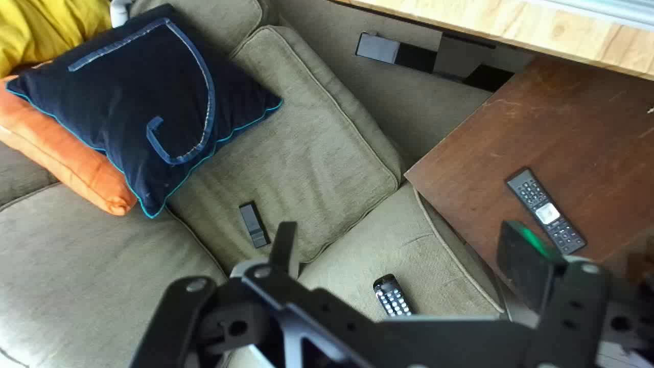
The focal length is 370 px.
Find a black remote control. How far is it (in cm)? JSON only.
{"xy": [523, 183], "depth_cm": 75.2}
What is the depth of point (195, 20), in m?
1.006
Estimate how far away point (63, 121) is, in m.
0.804
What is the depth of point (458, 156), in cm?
78.4
